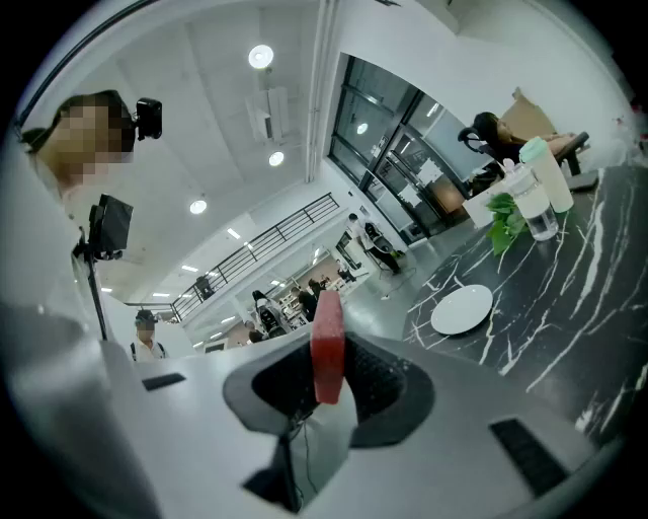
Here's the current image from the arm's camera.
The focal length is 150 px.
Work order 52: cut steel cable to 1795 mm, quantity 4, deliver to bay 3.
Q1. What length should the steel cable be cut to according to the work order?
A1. The steel cable should be cut to 1795 mm.

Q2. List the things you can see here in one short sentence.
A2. There is a red block in a gripper, a white plate, bottles, green leaves, a marbled table, glass doors, ceiling lights, a railing and several people.

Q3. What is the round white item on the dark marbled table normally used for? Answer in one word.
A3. Serving

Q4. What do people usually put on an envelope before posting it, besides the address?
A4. A postage stamp

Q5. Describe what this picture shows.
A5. A fisheye view from a gripper holding a red block in a bright, high-ceilinged room, with a dark marbled table to the right and several people around.

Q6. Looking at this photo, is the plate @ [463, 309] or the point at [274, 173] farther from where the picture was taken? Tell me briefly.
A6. The point at [274, 173].

